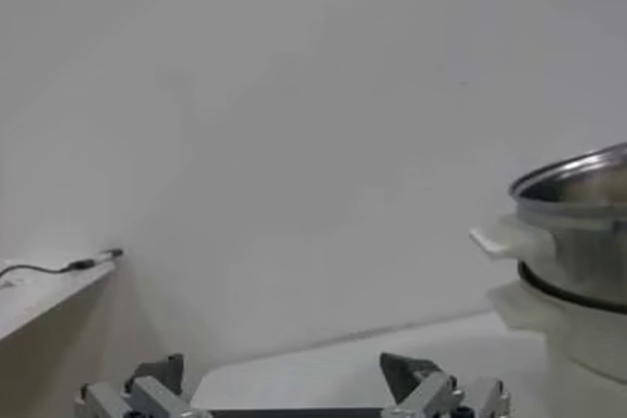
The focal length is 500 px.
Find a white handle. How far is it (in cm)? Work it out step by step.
Pixel: (511, 239)
Edge pixels: (469, 233), (553, 241)
Size in the image = √((553 − 469)² + (241 − 233)²) = 84 px
Actual size ≈ 6.7 cm
Depth = focal length × actual size / size in the image = 500 × 6.7 / 84 = 39.9 cm
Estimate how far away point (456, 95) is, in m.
0.658
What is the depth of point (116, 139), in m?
0.733
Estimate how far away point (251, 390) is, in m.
0.668
